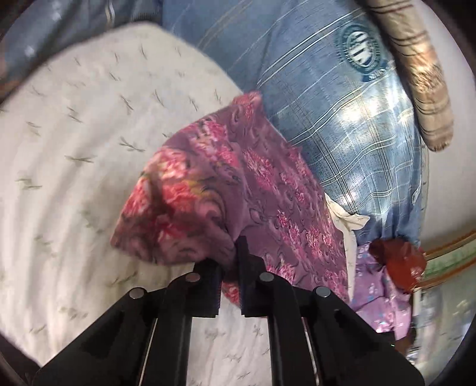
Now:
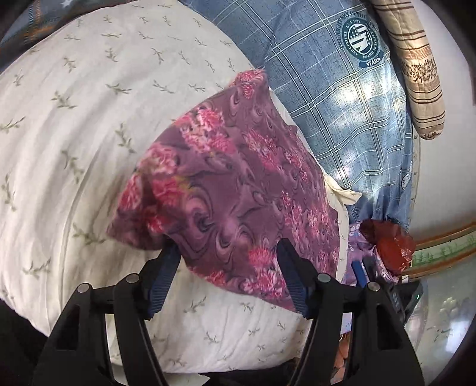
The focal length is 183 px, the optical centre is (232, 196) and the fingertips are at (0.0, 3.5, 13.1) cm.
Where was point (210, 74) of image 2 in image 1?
[193, 112]
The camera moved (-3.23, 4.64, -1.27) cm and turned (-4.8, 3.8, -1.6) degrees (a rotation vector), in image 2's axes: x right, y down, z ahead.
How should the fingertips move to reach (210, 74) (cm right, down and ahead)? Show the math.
Match in image 1: (193, 112)
Lens distortion: significant, but it mostly cancels in the depth
With the camera's turn undone = (193, 112) rotated by (4.8, -3.8, 1.6) degrees = (181, 90)
Shift in x = 181 - 210 = -29 px
Pixels from centre = 181 - 232 = -51 px
Depth = (focal length * move right - pixels from centre * move ahead) / shift = (183 * (-3.23) - (-51) * (-1.27)) / (-29) = (-591.09 - 64.77) / (-29) = -655.86 / (-29) = 22.6 cm
Right of the camera: about -3.3 cm
Down from the camera: about -18.1 cm
From the fingertips = (right, down, depth) - fingertips = (-3.3, -18.1, 22.6) - (0.0, 3.5, 13.1) = (-3.3, -21.6, 9.5) cm
Is that point where the fingertips would close? no
